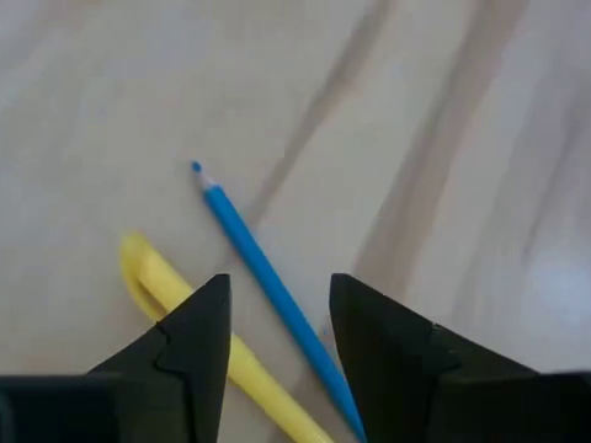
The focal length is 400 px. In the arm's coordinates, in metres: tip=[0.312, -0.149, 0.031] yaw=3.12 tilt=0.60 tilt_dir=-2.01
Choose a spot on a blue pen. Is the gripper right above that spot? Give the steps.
Blue pen: pixel (270, 289)
Where the gripper would land: (247, 297)
Error right in the picture ~ 0.008 m
Error up in the picture ~ 0.002 m
Picture right, in the arm's axes = (cos(yaw), sin(yaw)) = (cos(3.12), sin(3.12)) = (-1.000, 0.022)
Picture up, in the arm's axes = (-sin(yaw), cos(yaw)) = (-0.022, -1.000)
Move = error right * picture right + error up * picture up = 0.008 * (-1.000, 0.022) + 0.002 * (-0.022, -1.000) = (-0.008, -0.002) m
Goal = tip + move = (0.312, -0.149) + (-0.008, -0.002) = (0.304, -0.151) m
Length of the move = sqrt((-0.008)**2 + (-0.002)**2) = 0.008 m
Lined up (within 0.02 m)? 0.008 < 0.02, so yes
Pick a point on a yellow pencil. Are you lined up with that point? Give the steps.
Yellow pencil: pixel (264, 389)
Where the gripper would land: (247, 297)
Error right in the picture ~ 0.005 m
Error up in the picture ~ -0.032 m
Picture right, in the arm's axes = (cos(yaw), sin(yaw)) = (cos(3.12), sin(3.12)) = (-1.000, 0.022)
Picture up, in the arm's axes = (-sin(yaw), cos(yaw)) = (-0.022, -1.000)
Move = error right * picture right + error up * picture up = 0.005 * (-1.000, 0.022) + (-0.032) * (-0.022, -1.000) = (-0.004, 0.032) m
Goal = tip + move = (0.312, -0.149) + (-0.004, 0.032) = (0.308, -0.117) m
Length of the move = sqrt((-0.004)**2 + 0.032**2) = 0.032 m
Lined up (within 0.02 m)? 0.032 >= 0.02, so no
